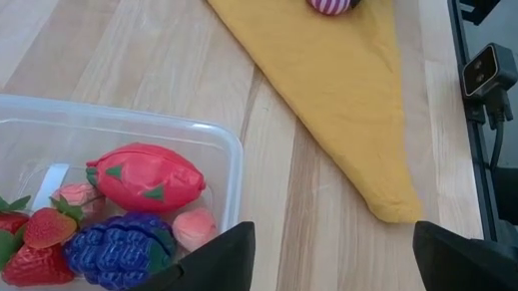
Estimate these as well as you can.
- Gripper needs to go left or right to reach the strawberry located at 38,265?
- The answer is left.
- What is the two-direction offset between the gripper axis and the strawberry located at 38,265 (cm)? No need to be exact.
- It's 17 centimetres to the left and 5 centimetres down.
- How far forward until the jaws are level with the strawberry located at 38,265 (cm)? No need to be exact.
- Close to 6 centimetres.
